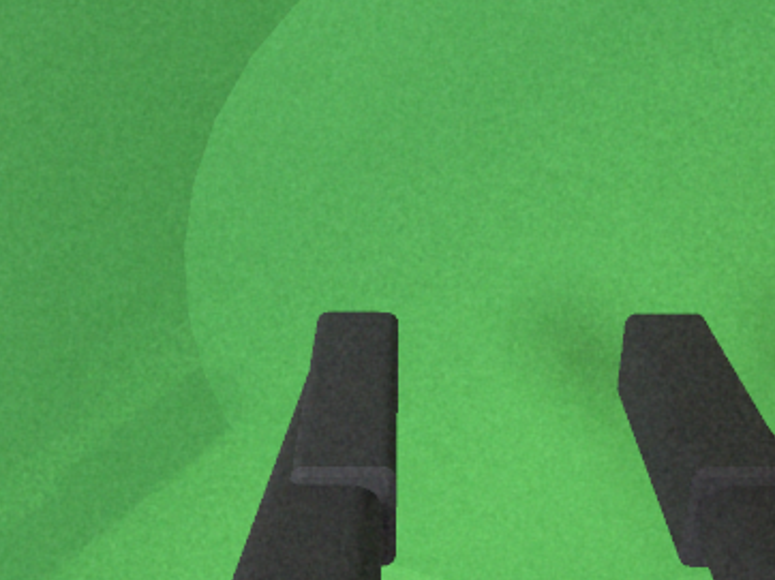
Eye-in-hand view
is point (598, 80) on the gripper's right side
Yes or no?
yes
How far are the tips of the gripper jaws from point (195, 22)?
5.6cm
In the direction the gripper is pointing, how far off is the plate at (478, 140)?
4.1cm
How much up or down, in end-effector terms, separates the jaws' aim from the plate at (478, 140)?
0.6cm up
